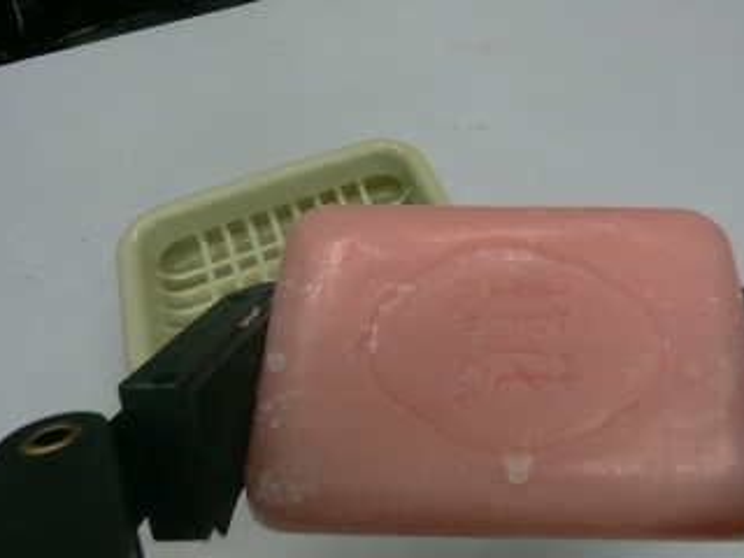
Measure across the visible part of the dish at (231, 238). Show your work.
Real span ≈ 12.1 cm
Opposite edges: (122, 301), (411, 147)
Span in the image = sqrt((411 - 122)^2 + (301 - 147)^2) = 327 px
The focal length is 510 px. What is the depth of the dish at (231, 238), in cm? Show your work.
Depth = focal length * real span / span in the image = 510 * 12.1 / 327 = 18.9 cm
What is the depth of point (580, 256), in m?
0.079
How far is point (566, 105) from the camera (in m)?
0.271
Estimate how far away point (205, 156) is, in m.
0.254
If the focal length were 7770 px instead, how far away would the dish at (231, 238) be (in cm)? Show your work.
Depth = focal length * real span / span in the image = 7770 * 12.1 / 327 = 287.5 cm
